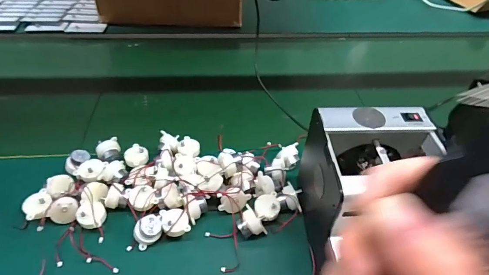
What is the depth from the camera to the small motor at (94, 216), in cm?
42.3
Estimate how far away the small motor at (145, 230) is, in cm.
41.4
